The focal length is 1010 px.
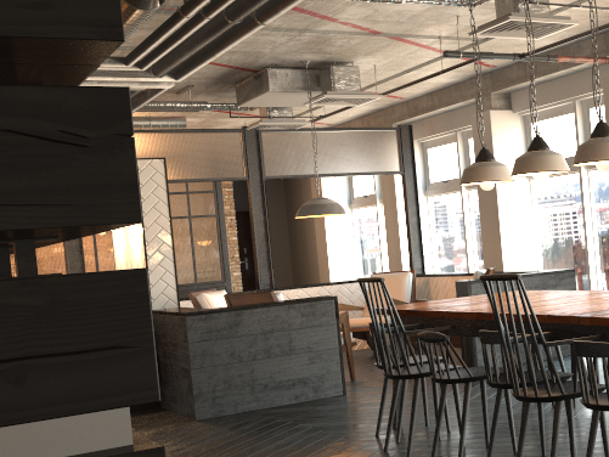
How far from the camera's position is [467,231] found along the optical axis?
526 inches

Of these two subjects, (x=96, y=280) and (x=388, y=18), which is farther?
(x=388, y=18)

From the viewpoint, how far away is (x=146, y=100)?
33.5 feet

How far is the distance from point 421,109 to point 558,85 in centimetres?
291

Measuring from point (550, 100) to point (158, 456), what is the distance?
30.8ft

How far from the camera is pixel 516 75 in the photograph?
1125cm

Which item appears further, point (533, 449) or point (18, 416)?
point (533, 449)

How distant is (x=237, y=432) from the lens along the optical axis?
753 cm

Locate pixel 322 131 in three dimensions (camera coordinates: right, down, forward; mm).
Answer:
(249, -1202, 13248)

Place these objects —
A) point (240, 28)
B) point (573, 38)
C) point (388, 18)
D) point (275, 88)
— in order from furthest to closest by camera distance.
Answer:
point (275, 88)
point (388, 18)
point (573, 38)
point (240, 28)

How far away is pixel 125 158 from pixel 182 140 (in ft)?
34.1

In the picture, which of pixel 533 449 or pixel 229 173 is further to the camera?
pixel 229 173

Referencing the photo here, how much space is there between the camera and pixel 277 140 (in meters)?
13.1

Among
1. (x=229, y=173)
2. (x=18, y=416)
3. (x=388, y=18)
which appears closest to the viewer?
(x=18, y=416)

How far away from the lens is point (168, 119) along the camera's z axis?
1338 cm

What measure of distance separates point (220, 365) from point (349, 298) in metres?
4.21

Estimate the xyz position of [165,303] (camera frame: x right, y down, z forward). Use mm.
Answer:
(-1099, 644, 9485)

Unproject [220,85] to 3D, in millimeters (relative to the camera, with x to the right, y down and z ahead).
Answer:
(-837, -1557, 12035)

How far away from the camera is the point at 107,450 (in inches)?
94.5

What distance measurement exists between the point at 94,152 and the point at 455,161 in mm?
11649

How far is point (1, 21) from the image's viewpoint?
2332mm

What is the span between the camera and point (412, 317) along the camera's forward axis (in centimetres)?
655

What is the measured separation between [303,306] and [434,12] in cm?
265
